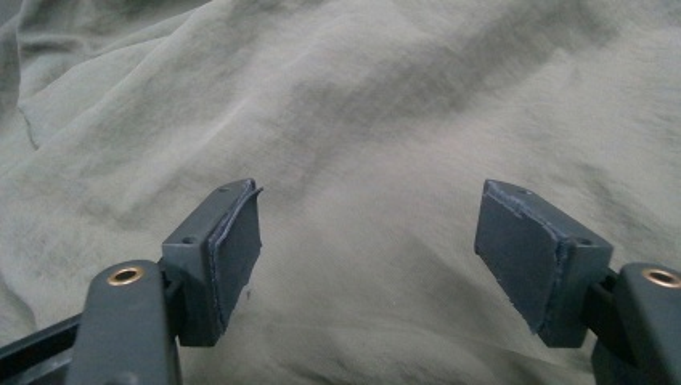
How far does point column 47, row 310 lie from the point of view of this shot?
A. 0.032 metres B. 0.016 metres C. 0.125 metres D. 0.063 metres
C.
If I'm looking through this camera, how far away is point column 195, row 369?
A. 0.022 metres B. 0.047 metres C. 0.102 metres D. 0.010 metres
C.
Of the two, point column 191, row 308 and point column 297, row 111, which one is farther back?
A. point column 191, row 308 B. point column 297, row 111
B.
Camera-to-point column 452, row 236 range?
A. 0.064 metres B. 0.130 metres C. 0.032 metres D. 0.016 metres
B.
distance from point column 452, row 236 to point column 297, row 111?
A. 0.193 metres B. 0.089 metres C. 0.417 metres D. 0.041 metres
B.
Is distance camera to point column 609, row 116 smaller than 0.2 metres?
A. No B. Yes
B.
How much is the distance from point column 191, row 308 to point column 58, row 220?
A. 0.131 metres B. 0.030 metres C. 0.273 metres D. 0.063 metres
A.
What is the distance between point column 609, row 116 and point column 47, row 310, measured point to point?
A. 0.467 metres B. 0.119 metres C. 0.236 metres D. 0.925 metres
C.
